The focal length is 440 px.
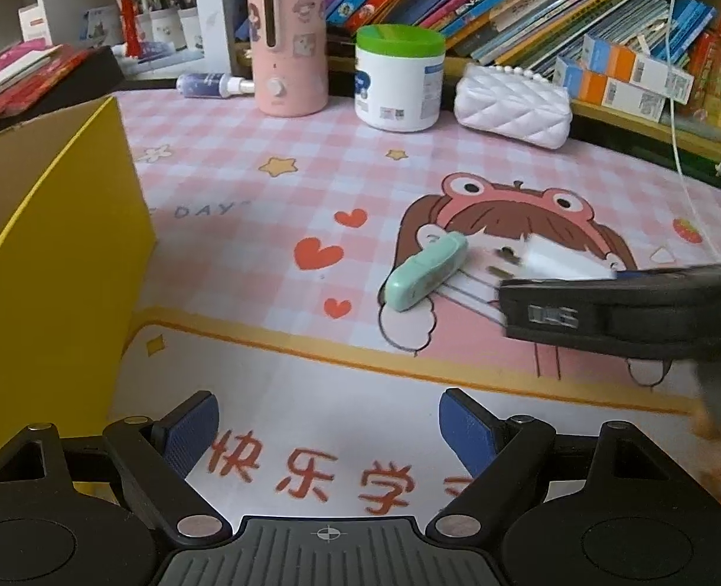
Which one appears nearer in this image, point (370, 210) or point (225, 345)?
point (225, 345)

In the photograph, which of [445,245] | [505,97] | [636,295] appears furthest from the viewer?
[505,97]

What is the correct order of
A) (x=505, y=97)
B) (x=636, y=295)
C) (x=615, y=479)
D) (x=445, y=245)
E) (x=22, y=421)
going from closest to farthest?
(x=615, y=479) < (x=636, y=295) < (x=22, y=421) < (x=445, y=245) < (x=505, y=97)

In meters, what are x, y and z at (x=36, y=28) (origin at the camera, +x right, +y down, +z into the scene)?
(-0.639, -0.537, 0.582)

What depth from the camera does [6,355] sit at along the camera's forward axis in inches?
4.95

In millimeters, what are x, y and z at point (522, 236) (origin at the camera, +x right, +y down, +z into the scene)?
(128, -44, 330)

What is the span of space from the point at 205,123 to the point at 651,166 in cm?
54.0

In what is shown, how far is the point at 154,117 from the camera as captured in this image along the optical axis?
18.83 inches

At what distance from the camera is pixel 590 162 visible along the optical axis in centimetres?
42.9

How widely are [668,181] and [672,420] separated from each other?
345 mm

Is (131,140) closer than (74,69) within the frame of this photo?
Yes

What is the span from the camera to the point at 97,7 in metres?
0.602

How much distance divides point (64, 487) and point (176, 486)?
22mm

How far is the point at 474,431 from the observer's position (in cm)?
11.4

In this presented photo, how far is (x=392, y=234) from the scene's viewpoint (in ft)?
1.060

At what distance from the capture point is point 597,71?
0.431 m

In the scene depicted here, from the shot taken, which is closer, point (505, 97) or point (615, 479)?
point (615, 479)

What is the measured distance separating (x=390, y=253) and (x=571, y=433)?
171 millimetres

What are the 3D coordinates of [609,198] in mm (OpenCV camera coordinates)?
(248, -92, 381)

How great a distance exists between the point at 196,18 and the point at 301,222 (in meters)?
0.572

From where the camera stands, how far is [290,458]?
202 millimetres

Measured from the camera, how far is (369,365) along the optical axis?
0.795ft

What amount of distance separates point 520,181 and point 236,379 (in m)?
0.308
